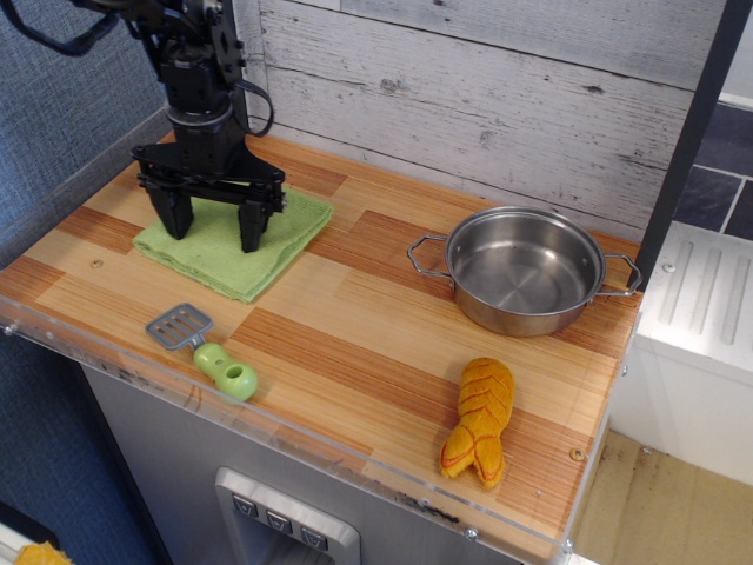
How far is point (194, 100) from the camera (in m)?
0.415
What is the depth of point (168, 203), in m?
0.480
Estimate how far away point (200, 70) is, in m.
0.399
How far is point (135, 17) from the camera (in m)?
0.351
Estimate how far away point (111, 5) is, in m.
0.311
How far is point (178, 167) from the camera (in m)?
0.461
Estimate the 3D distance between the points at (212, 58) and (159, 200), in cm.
11.7
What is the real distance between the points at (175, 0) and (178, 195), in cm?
17.2
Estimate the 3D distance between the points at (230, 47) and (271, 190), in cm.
10.2
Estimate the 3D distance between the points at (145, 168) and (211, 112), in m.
0.085
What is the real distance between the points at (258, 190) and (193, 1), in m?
0.139
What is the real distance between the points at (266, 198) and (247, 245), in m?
0.041
